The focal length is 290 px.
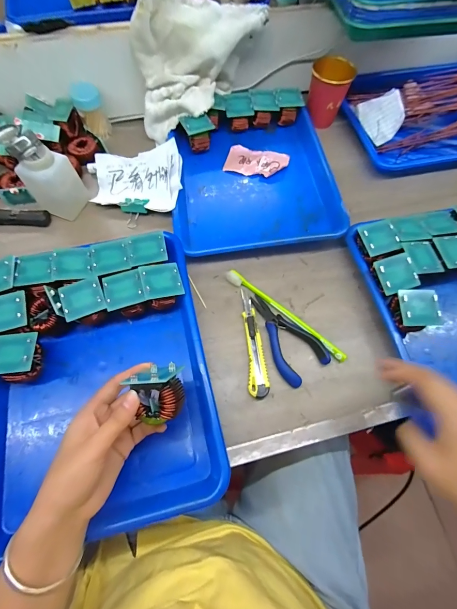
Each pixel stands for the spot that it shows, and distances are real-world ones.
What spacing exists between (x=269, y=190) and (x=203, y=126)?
152 millimetres

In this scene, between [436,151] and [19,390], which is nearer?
[19,390]

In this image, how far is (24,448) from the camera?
32.2 centimetres

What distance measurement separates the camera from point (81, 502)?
0.236 meters

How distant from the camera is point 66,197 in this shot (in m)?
0.427

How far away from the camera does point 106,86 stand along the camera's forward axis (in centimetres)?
54.6

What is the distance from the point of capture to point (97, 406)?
27.0 centimetres

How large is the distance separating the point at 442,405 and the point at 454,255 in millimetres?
246

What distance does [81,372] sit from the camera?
0.357m

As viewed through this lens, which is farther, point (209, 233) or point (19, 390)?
point (209, 233)

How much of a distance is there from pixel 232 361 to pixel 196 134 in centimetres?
37.5

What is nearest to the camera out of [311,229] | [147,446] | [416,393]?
[416,393]

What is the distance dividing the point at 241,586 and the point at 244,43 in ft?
2.359

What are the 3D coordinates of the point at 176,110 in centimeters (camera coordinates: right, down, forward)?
(-8.6, -31.9, 47.9)

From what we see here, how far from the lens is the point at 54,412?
34.4 cm

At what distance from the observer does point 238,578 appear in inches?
11.68

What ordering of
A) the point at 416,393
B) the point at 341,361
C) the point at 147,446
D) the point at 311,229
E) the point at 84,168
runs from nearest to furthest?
the point at 416,393, the point at 147,446, the point at 341,361, the point at 311,229, the point at 84,168

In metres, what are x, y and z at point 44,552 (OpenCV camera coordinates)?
(-0.144, 0.194, 0.227)

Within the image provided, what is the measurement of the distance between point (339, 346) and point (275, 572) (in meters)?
0.265

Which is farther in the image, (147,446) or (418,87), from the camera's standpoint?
(418,87)

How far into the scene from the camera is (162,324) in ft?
1.255

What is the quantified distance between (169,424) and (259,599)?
0.186 metres

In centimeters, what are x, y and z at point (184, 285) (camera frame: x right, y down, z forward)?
(-5.6, -2.5, 37.0)
